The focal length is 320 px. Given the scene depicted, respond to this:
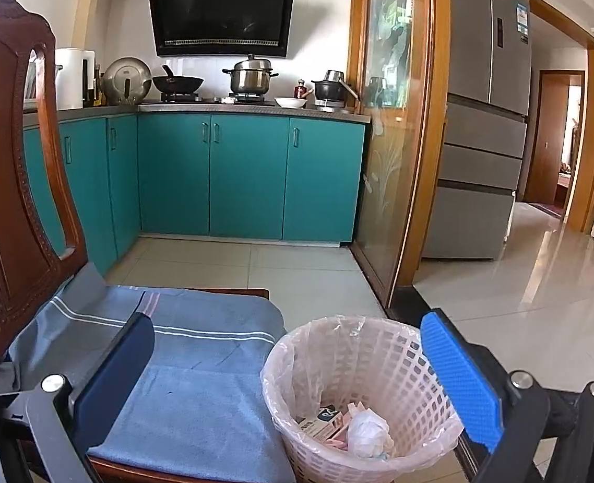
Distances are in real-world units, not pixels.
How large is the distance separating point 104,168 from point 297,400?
126.7cm

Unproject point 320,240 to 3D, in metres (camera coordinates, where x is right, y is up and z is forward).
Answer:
(0.140, 0.006, 1.904)

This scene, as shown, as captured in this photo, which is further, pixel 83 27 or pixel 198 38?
pixel 198 38

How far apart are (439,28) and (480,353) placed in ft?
4.731

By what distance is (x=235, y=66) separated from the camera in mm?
1667

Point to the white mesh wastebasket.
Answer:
(364, 411)

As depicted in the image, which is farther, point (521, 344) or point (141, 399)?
point (521, 344)

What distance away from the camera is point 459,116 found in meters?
1.509

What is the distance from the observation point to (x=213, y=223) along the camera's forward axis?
1791 mm

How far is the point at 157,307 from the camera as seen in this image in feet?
1.805

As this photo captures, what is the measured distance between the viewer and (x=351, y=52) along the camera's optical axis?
1.895 meters

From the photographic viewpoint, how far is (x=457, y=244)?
1815 mm

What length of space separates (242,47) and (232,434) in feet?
6.906

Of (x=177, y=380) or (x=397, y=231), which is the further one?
(x=397, y=231)

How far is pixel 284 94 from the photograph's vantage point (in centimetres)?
199.2

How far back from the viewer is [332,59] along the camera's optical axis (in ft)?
6.372

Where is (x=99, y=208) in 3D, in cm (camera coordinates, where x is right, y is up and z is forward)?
(-85.8, 13.2, 120.4)

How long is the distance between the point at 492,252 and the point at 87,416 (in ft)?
7.484
